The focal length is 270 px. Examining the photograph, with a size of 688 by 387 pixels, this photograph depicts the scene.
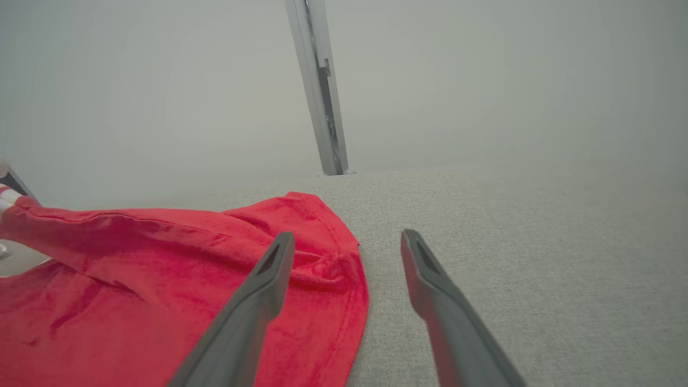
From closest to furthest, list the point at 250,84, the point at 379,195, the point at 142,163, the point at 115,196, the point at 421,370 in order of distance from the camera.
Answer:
the point at 421,370
the point at 379,195
the point at 250,84
the point at 142,163
the point at 115,196

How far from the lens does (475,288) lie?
7.19 inches

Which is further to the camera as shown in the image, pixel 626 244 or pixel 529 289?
pixel 626 244

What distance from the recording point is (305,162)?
2.224ft

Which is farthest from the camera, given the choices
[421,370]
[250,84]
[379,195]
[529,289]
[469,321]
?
[250,84]

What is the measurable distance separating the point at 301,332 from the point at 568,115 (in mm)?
712

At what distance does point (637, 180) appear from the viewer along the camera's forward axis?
0.887ft

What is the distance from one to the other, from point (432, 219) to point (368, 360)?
0.149 metres

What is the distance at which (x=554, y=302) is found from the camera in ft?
0.543

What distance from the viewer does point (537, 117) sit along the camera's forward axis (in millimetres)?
575

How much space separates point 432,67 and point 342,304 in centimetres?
54.2

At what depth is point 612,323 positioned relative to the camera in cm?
14.9

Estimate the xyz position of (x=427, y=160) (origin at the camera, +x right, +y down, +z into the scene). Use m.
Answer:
(0.206, -0.133, 0.652)

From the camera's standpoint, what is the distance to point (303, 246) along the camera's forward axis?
9.15 inches

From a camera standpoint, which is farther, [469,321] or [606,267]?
[606,267]

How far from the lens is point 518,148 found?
61.4cm

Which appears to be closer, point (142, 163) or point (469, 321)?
point (469, 321)

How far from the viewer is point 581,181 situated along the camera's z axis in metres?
0.280

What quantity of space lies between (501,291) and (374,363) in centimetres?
9.8

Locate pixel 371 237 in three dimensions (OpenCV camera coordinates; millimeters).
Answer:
(25, 21, 243)

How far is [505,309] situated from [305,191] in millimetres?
256

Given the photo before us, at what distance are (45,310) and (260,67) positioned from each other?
534 mm

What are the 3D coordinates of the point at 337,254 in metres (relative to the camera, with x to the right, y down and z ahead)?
(-0.005, 0.032, 0.212)
